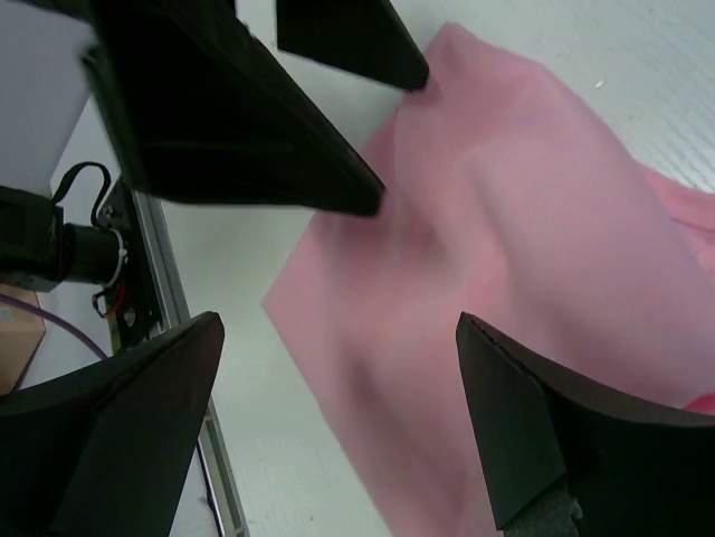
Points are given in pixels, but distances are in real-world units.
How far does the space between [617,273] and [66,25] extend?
2.238 feet

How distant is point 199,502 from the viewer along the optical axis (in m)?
0.357

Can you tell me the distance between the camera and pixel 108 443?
0.269 ft

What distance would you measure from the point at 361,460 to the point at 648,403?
8.50 inches

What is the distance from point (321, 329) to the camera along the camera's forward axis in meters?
0.300

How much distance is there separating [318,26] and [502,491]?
0.659 feet

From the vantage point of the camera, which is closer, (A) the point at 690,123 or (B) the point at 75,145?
(A) the point at 690,123

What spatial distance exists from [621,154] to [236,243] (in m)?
0.287

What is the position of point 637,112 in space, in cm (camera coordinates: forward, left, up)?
(19.6, -12.7, 7.4)

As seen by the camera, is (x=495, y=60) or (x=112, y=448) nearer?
(x=112, y=448)

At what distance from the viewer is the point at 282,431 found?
31.3 cm

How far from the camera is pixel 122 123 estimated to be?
0.421 feet

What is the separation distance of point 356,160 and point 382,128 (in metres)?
0.154

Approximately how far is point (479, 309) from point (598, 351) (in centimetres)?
5.9

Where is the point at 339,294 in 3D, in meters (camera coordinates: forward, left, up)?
(0.294, 0.013, -0.013)

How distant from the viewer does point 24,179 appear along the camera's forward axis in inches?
27.33

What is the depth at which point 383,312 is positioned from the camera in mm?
269

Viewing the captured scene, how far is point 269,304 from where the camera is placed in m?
0.337

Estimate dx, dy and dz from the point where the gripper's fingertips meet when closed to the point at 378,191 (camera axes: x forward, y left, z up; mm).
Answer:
(1, -13, 45)

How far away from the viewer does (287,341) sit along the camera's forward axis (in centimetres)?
32.0

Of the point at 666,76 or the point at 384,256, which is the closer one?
the point at 666,76

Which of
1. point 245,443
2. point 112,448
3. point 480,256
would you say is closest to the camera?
point 112,448

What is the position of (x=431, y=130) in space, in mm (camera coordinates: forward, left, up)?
(263, -45, 87)

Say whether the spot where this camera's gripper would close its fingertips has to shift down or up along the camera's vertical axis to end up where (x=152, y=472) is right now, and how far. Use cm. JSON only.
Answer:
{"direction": "down", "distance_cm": 2.9}

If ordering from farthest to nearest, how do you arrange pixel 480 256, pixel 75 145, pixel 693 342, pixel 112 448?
pixel 75 145
pixel 480 256
pixel 693 342
pixel 112 448

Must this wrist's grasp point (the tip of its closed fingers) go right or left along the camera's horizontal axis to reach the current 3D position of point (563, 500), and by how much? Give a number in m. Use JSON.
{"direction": "right", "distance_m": 0.042}

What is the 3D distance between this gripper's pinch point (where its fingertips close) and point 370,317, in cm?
12.7
